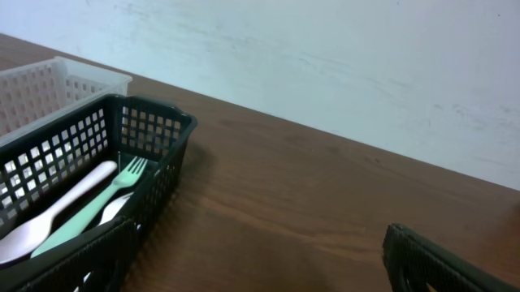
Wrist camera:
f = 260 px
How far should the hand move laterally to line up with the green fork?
The left/right gap between the gripper fingers and the green fork measures 17.7 centimeters left.

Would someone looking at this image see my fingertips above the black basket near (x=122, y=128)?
No.

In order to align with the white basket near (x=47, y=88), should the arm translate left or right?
With respect to the fingers, the white basket near (x=47, y=88) is located on the left.

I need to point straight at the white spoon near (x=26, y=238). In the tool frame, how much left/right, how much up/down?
To center the white spoon near (x=26, y=238) on the tool axis, the gripper moves 20.5 centimeters left and 10.0 centimeters down.

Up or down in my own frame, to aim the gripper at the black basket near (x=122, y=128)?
In the gripper frame, pointing straight at the black basket near (x=122, y=128) requires the gripper to move down.

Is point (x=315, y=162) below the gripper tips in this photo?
No.

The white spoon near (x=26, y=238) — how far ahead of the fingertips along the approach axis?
Moving straight along its axis, the tool tip reaches the level of the white spoon near (x=26, y=238) after 10.2 centimeters.

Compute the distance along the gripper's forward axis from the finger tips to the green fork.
Ignoring sideways offset, the green fork is ahead of the fingertips along the approach axis by 11.8 centimeters.

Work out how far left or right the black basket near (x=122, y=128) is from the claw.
Taken left-right from the claw, the black basket near (x=122, y=128) is located 18.6 centimeters left.

